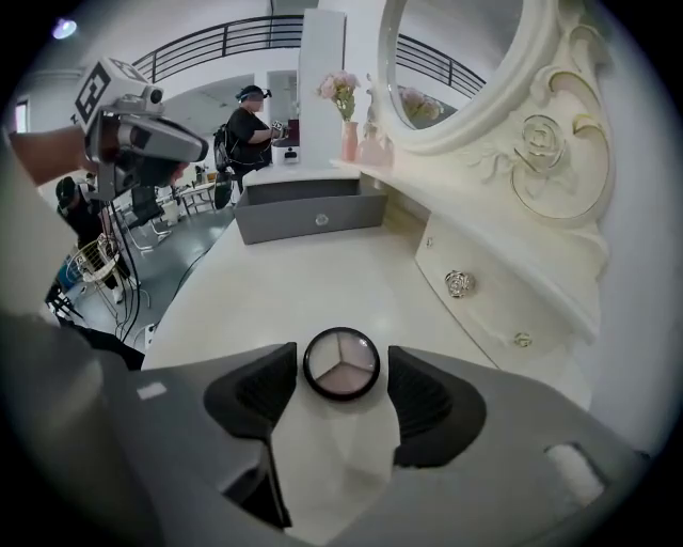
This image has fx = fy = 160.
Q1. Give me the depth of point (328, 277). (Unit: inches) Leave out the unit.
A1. 7.1

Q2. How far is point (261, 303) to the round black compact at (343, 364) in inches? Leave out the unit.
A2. 3.8

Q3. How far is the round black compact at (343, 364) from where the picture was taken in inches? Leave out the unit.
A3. 3.9

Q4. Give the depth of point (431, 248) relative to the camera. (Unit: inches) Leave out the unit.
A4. 6.6

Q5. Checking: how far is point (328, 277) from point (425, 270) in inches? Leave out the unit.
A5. 4.6

